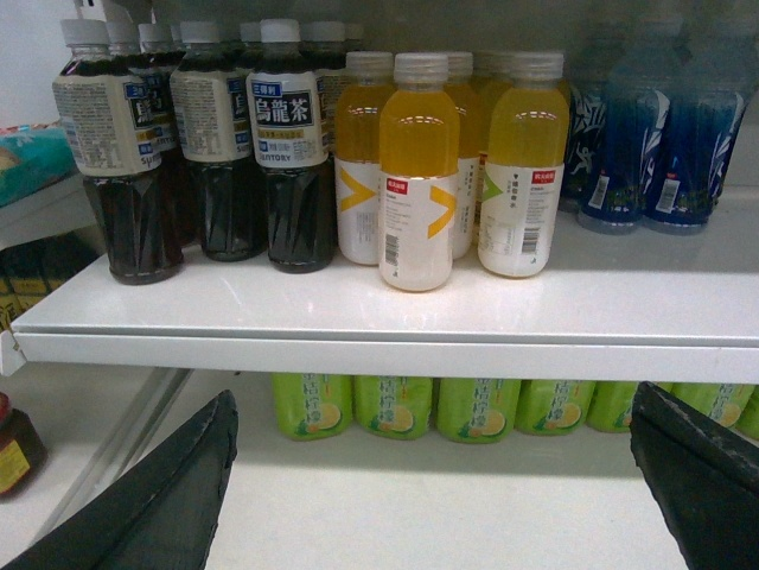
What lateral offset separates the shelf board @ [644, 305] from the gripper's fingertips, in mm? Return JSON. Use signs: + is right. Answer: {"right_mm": 205}
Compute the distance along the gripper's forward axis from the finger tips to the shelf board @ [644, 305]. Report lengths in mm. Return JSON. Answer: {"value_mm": 269}
